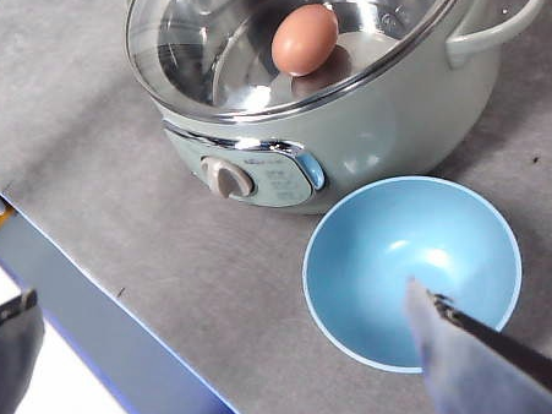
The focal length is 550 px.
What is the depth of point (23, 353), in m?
0.117
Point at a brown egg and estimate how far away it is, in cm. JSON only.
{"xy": [305, 39], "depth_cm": 39.3}
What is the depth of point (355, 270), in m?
0.371
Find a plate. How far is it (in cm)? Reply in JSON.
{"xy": [366, 261], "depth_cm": 37.3}
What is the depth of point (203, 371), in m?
0.398
